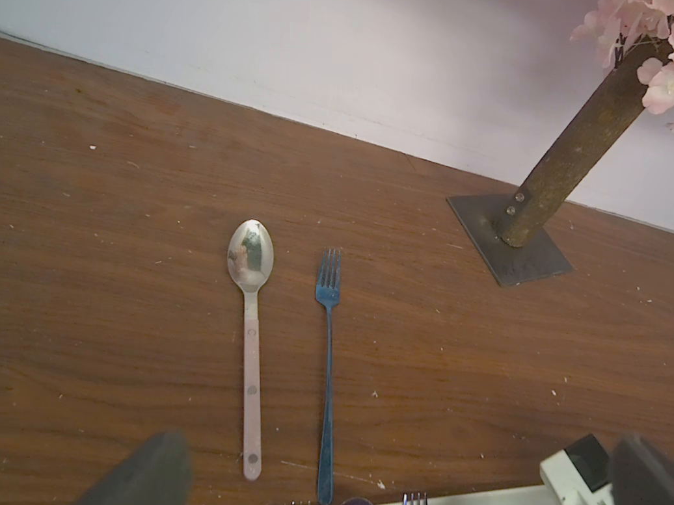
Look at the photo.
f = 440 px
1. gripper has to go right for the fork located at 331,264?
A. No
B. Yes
A. No
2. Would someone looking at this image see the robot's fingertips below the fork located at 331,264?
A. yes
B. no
A. yes
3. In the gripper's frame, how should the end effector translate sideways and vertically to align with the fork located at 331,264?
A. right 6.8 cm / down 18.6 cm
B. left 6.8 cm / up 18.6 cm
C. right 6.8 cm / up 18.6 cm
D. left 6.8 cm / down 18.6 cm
D. left 6.8 cm / down 18.6 cm
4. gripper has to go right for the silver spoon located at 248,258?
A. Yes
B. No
B. No
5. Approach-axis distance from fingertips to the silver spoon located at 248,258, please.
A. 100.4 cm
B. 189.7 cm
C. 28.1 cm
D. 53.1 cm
C. 28.1 cm
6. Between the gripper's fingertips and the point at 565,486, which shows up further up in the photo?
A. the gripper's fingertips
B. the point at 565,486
A. the gripper's fingertips
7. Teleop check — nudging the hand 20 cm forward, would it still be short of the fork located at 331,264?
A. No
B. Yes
B. Yes
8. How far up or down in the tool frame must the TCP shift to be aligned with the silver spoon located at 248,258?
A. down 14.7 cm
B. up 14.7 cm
A. down 14.7 cm
